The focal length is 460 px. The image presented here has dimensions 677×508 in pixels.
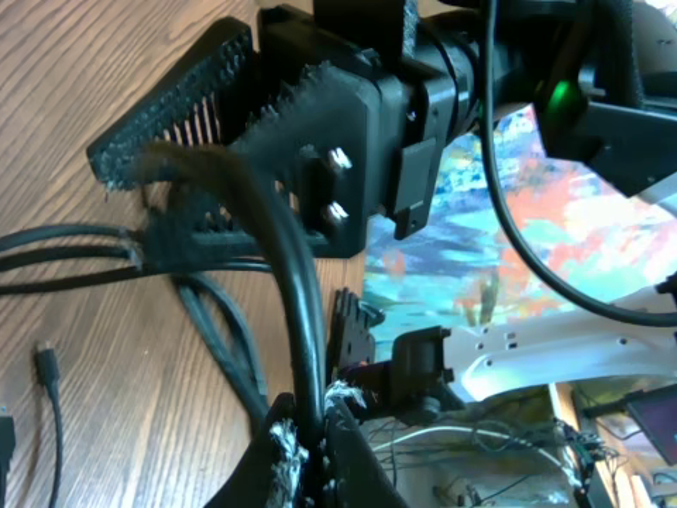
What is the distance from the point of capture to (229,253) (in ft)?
0.476

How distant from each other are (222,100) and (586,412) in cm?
163.9

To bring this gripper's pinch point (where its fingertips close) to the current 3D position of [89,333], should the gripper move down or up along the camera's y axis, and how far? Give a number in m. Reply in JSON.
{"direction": "down", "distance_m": 0.030}

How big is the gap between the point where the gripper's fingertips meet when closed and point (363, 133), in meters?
0.081

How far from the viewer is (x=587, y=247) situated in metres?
1.136

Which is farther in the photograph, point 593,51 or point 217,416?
point 217,416

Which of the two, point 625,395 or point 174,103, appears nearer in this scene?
point 174,103

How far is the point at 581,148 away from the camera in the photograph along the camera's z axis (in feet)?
0.697

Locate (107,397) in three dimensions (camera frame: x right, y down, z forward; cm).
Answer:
(-18.2, 11.3, 35.1)

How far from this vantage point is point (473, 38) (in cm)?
19.1

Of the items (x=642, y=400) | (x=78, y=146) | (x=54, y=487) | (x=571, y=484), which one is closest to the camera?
(x=54, y=487)

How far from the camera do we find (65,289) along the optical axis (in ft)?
1.155

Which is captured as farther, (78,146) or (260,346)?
(260,346)

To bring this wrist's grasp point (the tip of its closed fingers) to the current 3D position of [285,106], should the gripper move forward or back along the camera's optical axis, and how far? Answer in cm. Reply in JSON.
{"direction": "forward", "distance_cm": 4.1}

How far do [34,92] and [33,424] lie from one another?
0.910ft

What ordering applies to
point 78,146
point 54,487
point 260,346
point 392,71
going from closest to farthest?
point 392,71 → point 54,487 → point 78,146 → point 260,346

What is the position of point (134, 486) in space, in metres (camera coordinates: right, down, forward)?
(-0.158, 0.180, 0.344)

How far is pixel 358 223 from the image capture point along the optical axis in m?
0.157

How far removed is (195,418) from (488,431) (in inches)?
44.75

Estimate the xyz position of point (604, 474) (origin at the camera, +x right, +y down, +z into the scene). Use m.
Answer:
(0.731, 0.608, 1.285)

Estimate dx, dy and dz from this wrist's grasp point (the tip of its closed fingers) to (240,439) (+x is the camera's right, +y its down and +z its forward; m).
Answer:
(-0.089, 0.145, 0.340)

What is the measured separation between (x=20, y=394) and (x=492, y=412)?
4.262ft

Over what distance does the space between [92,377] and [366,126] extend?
32.0cm

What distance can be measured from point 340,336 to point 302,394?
0.507 meters

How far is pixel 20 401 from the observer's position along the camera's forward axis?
302 mm

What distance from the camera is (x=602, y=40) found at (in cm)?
19.3

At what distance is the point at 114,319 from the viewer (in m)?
0.376
